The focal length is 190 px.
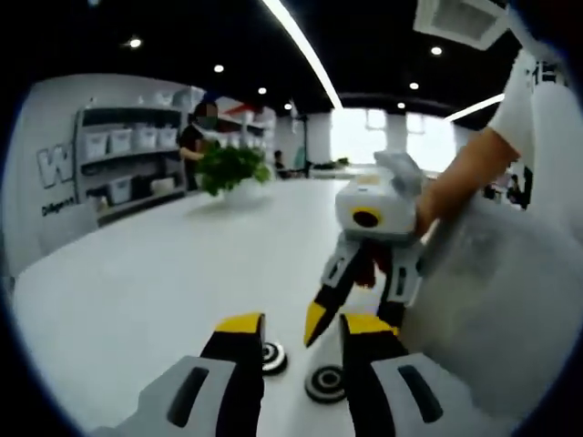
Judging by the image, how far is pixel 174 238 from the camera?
0.498 metres

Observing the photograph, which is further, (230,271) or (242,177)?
(242,177)

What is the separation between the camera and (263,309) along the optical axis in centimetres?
25.5

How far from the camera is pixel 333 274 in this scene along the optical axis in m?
0.200

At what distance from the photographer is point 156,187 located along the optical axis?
6.221ft

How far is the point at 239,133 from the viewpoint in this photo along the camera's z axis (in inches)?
129.13

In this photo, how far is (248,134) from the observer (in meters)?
3.522

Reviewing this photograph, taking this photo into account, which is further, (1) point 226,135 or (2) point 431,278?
(1) point 226,135

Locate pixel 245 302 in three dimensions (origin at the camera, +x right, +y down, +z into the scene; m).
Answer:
(-0.079, 0.118, 0.265)

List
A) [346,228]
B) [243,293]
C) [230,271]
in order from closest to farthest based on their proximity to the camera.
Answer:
[346,228]
[243,293]
[230,271]

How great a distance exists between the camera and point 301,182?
5.166 feet

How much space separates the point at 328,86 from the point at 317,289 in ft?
13.433

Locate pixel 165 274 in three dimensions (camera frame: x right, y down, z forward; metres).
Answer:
(-0.270, 0.103, 0.317)

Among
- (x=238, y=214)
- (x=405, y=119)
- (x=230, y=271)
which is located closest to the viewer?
(x=230, y=271)

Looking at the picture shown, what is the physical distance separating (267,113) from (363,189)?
4.575 meters

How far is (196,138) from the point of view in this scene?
4.439 ft

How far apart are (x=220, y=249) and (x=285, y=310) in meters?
0.255

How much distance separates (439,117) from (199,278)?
584.0 centimetres

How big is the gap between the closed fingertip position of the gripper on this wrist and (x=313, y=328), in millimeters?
75

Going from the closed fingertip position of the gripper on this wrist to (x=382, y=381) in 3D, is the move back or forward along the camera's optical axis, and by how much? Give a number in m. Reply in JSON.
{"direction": "back", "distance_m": 0.072}

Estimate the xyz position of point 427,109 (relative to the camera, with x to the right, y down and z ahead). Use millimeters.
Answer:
(3358, -2968, 3551)

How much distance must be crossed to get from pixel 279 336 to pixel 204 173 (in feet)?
2.418

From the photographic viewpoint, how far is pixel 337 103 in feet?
13.344

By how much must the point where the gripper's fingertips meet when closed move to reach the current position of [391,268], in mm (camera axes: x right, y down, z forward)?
(84, -17, 50)

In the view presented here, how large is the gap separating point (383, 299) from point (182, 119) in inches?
106.06

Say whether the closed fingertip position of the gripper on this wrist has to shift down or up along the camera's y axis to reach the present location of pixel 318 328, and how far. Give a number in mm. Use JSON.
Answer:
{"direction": "down", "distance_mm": 46}
